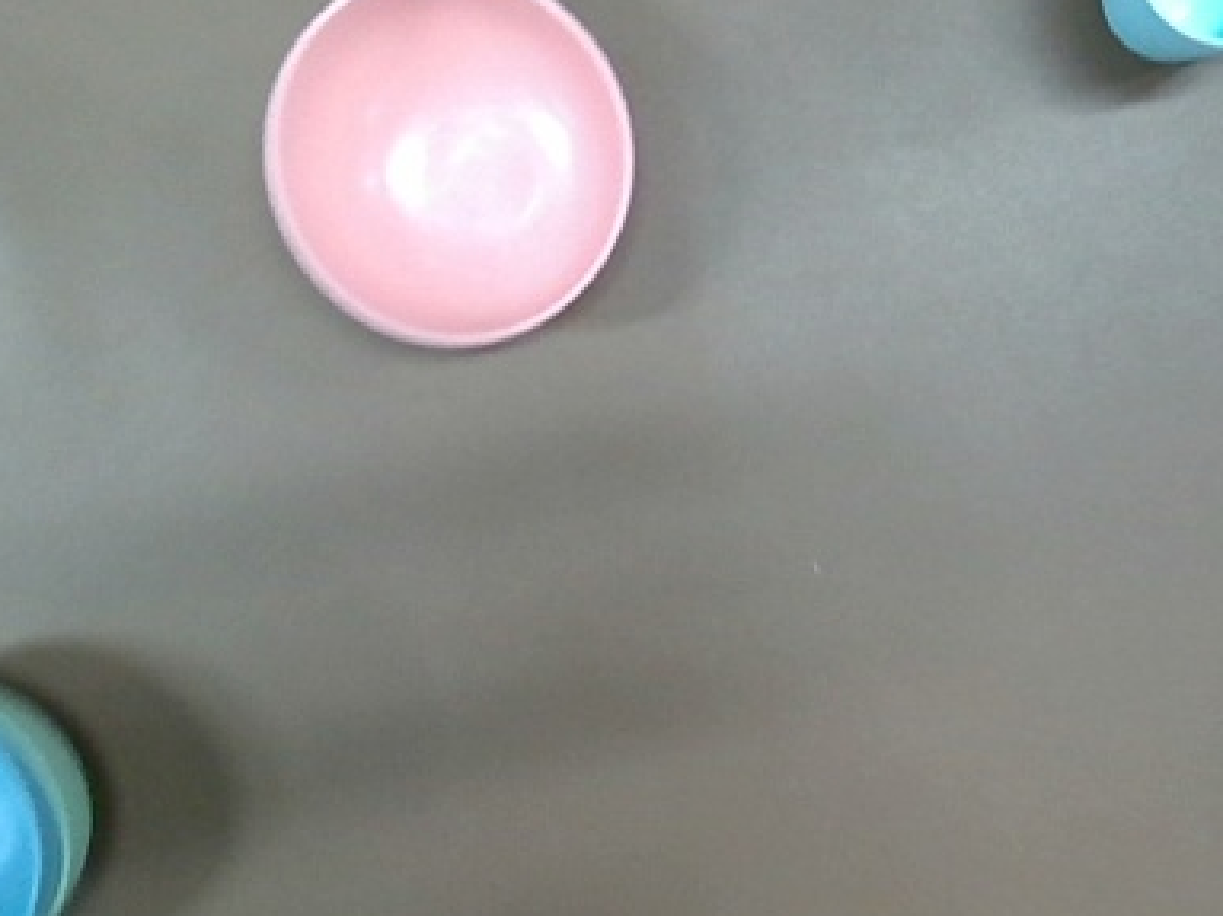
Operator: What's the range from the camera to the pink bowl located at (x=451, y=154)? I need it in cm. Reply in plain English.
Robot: The estimated depth of the pink bowl located at (x=451, y=154) from the camera is 48.7 cm.
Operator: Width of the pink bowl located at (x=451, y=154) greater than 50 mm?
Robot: yes
